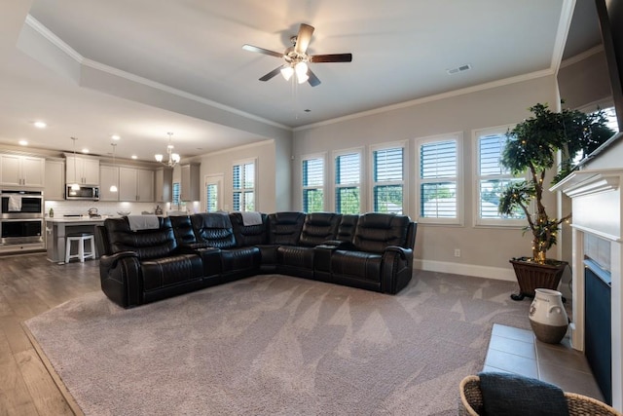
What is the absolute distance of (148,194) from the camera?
32.5ft

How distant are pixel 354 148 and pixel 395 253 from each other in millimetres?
2941

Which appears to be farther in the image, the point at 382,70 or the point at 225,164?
the point at 225,164

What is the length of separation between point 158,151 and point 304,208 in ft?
15.1

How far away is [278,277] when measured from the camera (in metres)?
4.58

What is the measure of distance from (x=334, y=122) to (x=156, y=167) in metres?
7.08

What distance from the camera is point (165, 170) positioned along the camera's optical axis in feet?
32.2

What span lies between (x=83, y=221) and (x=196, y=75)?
175 inches

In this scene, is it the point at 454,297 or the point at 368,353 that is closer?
the point at 368,353

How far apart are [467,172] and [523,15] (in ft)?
7.40

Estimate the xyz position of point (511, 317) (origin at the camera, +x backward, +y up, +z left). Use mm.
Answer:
(-2863, -1107, -2032)

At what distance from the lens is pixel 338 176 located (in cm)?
619

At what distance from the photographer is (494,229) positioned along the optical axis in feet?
14.4

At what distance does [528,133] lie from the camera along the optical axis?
123 inches

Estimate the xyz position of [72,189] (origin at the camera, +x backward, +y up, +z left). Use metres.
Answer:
(-7.90, 0.52, 6.70)

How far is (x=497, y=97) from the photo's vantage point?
4.36m

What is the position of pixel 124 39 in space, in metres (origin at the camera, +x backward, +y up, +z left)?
(-3.21, 1.92, 2.14)

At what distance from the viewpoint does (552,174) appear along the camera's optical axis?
3.99 m

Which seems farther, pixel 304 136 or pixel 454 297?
pixel 304 136

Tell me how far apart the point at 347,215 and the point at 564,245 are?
2991mm

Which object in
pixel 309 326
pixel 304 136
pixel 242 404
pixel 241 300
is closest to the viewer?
pixel 242 404

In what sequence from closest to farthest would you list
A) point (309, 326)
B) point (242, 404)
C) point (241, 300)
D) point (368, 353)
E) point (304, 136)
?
1. point (242, 404)
2. point (368, 353)
3. point (309, 326)
4. point (241, 300)
5. point (304, 136)

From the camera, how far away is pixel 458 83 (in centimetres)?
443
